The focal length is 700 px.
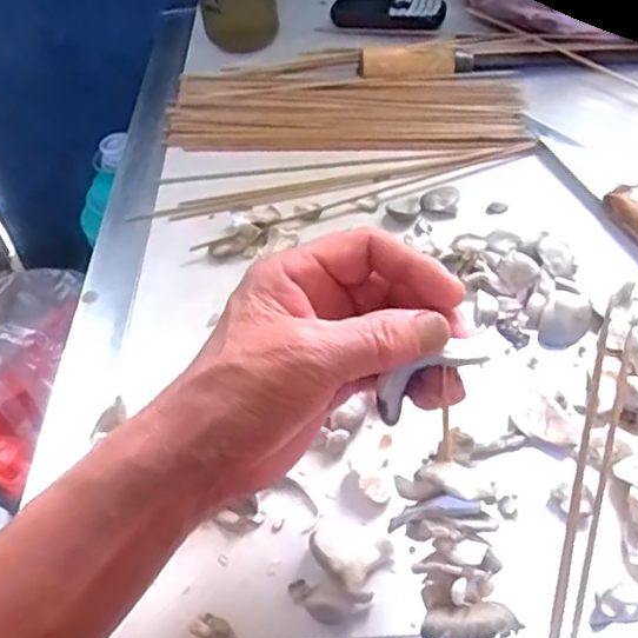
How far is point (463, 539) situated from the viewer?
0.254 metres

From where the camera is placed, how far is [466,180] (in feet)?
1.720

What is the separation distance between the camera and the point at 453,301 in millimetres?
285

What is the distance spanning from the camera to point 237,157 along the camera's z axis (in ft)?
1.899

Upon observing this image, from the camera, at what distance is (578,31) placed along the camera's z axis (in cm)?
62.3

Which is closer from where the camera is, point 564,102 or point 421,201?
point 421,201

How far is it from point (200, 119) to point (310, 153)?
102 mm

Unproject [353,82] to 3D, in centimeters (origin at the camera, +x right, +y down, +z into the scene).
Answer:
(3.0, -20.4, 61.0)

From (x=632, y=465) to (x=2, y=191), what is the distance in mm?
1089

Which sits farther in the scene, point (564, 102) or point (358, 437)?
point (564, 102)

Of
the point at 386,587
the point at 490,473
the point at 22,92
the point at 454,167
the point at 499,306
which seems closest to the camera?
the point at 386,587

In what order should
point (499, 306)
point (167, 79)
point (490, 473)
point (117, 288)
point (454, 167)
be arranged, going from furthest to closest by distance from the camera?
point (167, 79) > point (454, 167) > point (117, 288) > point (499, 306) > point (490, 473)

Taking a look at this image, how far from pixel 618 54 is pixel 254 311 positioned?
0.512 m

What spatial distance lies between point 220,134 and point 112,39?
0.439 metres

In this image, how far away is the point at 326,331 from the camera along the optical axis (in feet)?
0.862

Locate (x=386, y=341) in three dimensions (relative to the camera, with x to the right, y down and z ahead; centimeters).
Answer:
(2.6, 0.9, 26.4)

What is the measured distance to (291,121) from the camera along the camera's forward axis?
1.938 feet

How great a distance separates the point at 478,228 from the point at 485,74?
0.195 meters

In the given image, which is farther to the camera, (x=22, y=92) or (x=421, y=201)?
(x=22, y=92)

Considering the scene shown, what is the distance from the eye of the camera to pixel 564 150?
541 mm

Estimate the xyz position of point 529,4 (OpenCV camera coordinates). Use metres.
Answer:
(0.183, -0.275, 0.615)

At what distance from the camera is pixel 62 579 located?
25.7 cm

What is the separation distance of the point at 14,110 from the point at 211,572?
90.8 cm
